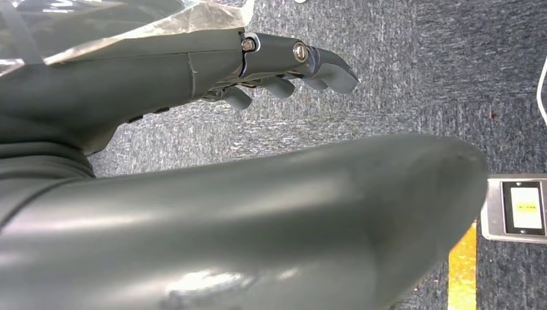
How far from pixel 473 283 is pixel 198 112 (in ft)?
2.746

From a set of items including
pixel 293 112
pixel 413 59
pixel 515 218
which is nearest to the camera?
pixel 515 218

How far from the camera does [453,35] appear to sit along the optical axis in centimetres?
57.0

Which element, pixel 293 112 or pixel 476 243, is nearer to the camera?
pixel 476 243

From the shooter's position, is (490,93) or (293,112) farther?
(293,112)

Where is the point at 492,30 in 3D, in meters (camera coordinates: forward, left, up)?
(0.539, -0.427, 0.248)

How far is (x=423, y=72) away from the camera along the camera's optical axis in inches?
23.23

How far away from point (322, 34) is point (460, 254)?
1.920 feet

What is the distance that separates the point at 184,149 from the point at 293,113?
1.375 ft

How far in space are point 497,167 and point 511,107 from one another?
11.4 centimetres

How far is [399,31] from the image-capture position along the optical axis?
2.048 ft

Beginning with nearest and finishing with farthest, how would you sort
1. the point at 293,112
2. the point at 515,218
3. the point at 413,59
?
the point at 515,218, the point at 413,59, the point at 293,112

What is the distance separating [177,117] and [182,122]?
0.107 ft

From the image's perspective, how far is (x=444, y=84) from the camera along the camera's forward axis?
569 mm

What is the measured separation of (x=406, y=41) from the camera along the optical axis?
615mm

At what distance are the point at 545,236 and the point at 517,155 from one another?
0.142 metres

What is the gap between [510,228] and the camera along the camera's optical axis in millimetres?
488

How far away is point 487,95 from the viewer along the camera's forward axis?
531mm

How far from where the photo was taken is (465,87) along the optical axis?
55.0 centimetres

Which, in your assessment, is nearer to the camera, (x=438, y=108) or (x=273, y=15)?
(x=438, y=108)

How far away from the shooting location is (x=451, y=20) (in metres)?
0.574

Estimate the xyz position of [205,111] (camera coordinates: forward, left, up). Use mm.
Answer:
(912, 221, 149)

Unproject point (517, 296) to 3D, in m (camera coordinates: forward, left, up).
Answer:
(0.484, -0.426, -0.244)
